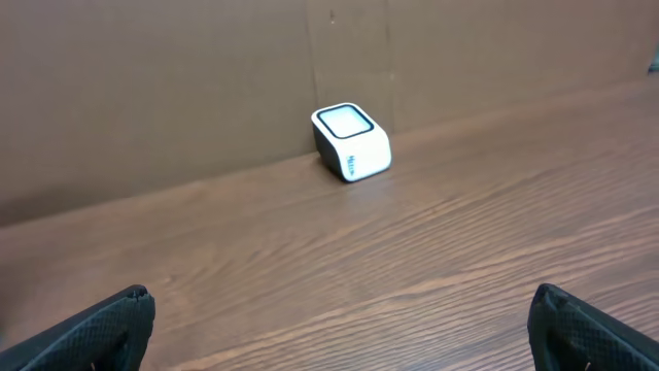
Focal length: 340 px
- How far does the hand have to reach forward to get level with the scanner?
(A) 0.226 m
(B) 0.411 m
- B
- Relative to my fingertips, how far to the side is the scanner?
(A) right by 0.031 m
(B) left by 0.031 m
- A
